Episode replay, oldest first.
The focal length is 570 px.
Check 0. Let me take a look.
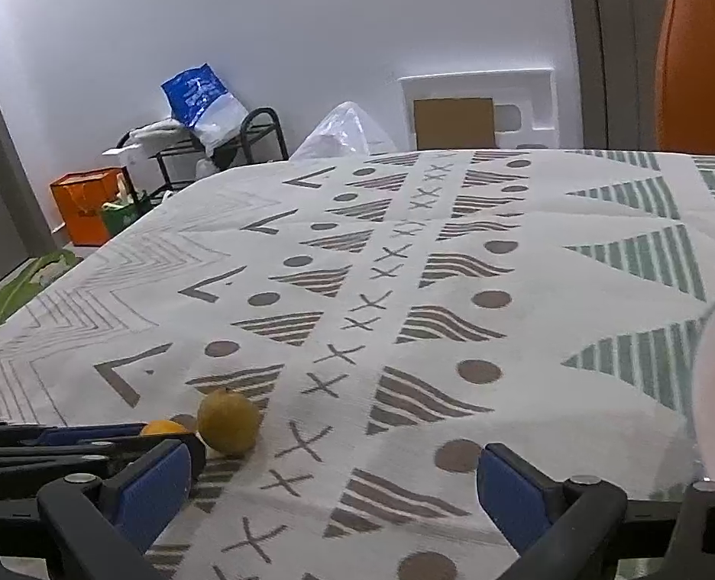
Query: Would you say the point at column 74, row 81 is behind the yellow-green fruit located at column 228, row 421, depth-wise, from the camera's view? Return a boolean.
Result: True
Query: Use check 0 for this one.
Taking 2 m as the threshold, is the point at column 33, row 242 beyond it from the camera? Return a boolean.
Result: True
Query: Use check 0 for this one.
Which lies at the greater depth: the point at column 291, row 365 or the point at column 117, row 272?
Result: I'd go with the point at column 117, row 272.
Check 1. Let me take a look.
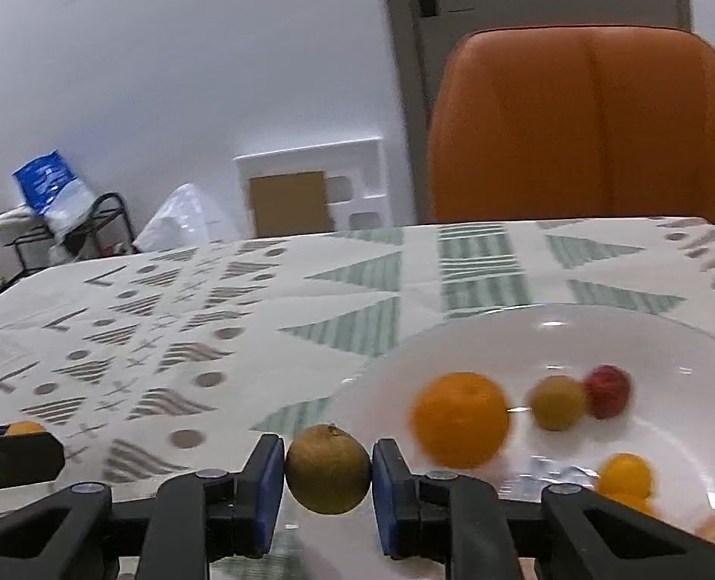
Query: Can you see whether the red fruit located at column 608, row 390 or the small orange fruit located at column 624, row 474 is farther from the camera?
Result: My answer is the red fruit.
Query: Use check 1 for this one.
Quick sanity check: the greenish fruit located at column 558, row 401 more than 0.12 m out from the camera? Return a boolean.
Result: True
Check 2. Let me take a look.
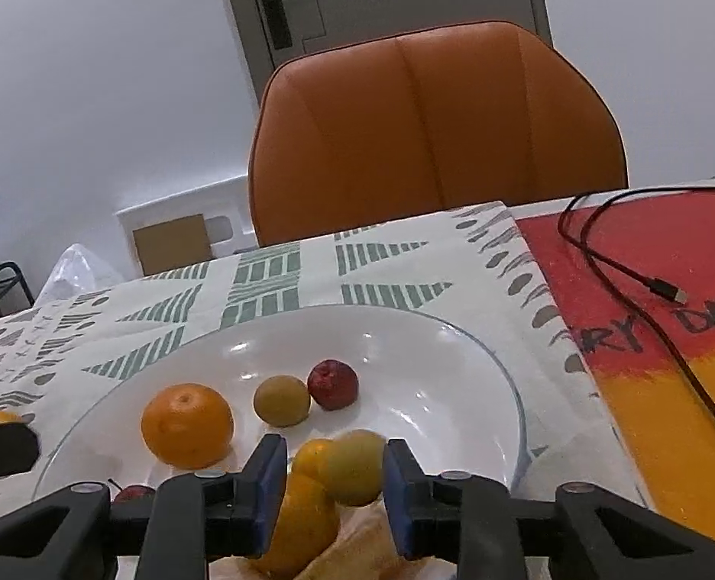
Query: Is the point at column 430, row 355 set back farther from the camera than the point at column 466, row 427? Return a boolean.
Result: True
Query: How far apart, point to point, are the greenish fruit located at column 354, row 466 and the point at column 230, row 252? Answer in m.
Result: My estimate is 1.629 m.
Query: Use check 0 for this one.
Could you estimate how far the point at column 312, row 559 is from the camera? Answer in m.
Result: It's 0.177 m away.
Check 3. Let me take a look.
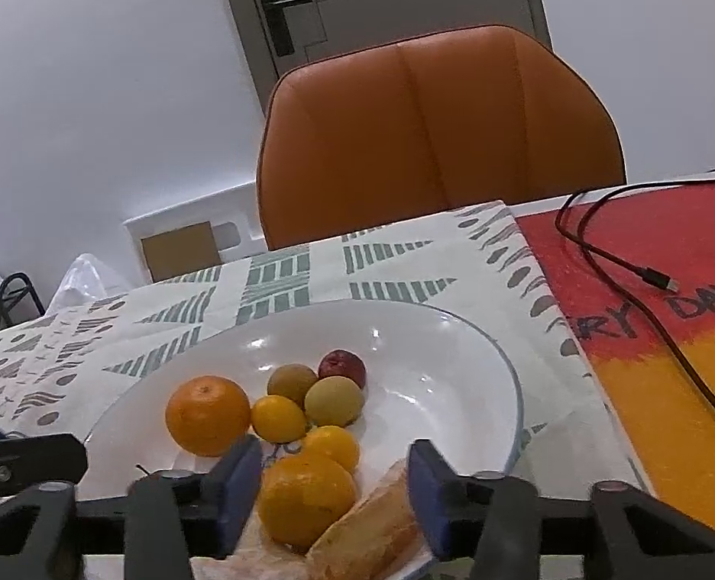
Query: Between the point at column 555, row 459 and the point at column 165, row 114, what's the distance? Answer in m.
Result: Around 1.686 m.
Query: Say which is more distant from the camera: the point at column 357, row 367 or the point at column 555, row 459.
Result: The point at column 357, row 367, it's more distant.
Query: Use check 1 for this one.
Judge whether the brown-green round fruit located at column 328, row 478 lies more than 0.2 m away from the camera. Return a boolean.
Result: False
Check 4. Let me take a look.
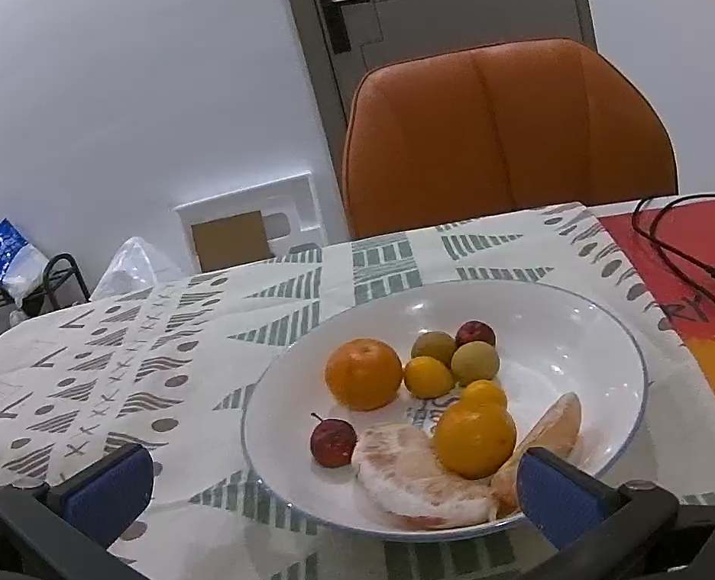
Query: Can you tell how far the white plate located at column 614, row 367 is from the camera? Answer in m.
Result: Depth: 0.271 m.
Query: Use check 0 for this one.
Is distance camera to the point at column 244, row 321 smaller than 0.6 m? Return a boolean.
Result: True
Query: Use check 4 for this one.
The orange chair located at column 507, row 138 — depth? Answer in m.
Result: It's roughly 0.799 m from the lens.
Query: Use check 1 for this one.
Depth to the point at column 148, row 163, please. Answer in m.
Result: Its depth is about 1.830 m.
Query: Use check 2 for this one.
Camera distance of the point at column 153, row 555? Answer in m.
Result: Around 0.065 m.
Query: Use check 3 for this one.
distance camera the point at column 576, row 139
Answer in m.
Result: Looks like 0.691 m.
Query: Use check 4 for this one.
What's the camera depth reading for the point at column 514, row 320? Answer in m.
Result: 0.346 m from the camera.
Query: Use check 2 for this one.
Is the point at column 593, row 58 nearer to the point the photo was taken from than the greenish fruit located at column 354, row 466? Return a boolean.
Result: False
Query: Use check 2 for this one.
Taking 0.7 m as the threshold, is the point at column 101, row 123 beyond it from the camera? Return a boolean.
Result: True
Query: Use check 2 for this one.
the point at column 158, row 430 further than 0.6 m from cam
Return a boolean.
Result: False
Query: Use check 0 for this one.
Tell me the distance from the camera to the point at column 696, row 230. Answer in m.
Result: It's roughly 0.291 m from the lens.
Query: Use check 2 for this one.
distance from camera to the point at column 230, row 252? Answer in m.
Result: 1.778 m from the camera.
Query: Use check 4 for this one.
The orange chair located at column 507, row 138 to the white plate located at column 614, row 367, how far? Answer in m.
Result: roughly 0.596 m
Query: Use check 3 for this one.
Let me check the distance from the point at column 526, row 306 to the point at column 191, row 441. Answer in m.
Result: Best guess: 0.198 m.
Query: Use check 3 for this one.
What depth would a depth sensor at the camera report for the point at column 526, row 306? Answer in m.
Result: 0.318 m from the camera.
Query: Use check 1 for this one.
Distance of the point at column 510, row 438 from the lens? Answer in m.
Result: Roughly 0.249 m from the viewpoint.
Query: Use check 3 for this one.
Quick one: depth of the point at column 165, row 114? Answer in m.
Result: 1.637 m.
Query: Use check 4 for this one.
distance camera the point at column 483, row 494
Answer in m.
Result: The point at column 483, row 494 sits about 0.232 m away.
